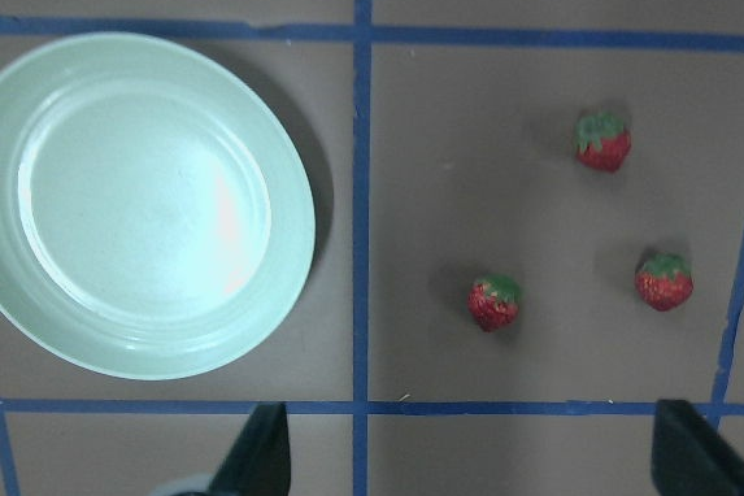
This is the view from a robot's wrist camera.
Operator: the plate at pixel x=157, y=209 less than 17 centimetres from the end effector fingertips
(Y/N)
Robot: N
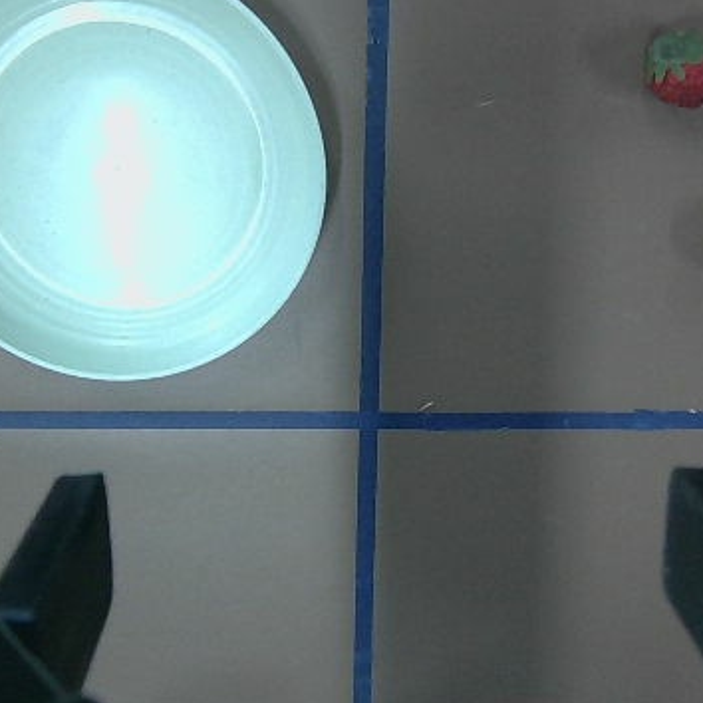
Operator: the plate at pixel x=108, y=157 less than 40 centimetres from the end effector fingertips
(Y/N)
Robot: Y
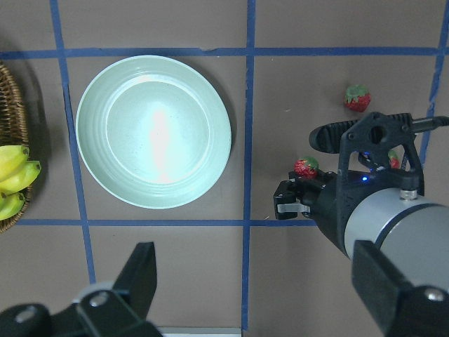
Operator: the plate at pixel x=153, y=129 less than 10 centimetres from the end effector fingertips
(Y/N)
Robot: N
